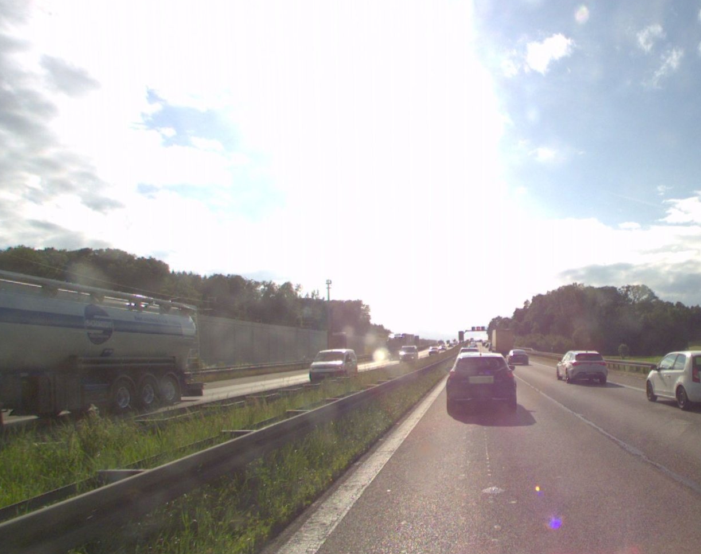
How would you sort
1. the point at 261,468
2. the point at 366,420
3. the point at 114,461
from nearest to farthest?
1. the point at 114,461
2. the point at 261,468
3. the point at 366,420

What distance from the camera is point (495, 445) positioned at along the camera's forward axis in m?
8.39

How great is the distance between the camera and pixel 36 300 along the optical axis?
1581cm

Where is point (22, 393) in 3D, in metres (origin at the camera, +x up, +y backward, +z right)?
(-2.75, -14.64, -7.34)

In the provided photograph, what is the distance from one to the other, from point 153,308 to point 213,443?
16.0 metres

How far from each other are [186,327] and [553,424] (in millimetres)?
15724

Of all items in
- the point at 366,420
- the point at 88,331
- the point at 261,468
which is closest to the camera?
the point at 261,468

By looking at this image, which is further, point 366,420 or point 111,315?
point 111,315

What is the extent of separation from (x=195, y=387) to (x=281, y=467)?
57.9 feet

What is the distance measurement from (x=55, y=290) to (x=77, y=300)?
547 mm

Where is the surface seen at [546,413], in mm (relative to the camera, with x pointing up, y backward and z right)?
(-3130, -12174, 4589)

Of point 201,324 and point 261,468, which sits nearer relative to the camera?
point 261,468

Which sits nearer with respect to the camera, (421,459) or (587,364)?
(421,459)

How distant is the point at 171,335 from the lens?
70.2ft

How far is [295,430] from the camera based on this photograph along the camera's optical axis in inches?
284

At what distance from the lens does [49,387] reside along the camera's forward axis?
1664cm

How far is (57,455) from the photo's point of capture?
6060 millimetres

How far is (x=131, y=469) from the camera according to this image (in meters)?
4.46

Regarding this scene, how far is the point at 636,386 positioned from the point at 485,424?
41.7ft

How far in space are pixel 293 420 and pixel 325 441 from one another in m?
0.55

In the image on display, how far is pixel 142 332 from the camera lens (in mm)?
19779

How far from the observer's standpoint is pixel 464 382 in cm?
1294

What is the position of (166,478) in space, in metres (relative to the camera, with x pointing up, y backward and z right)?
(-1.48, -4.36, -1.31)
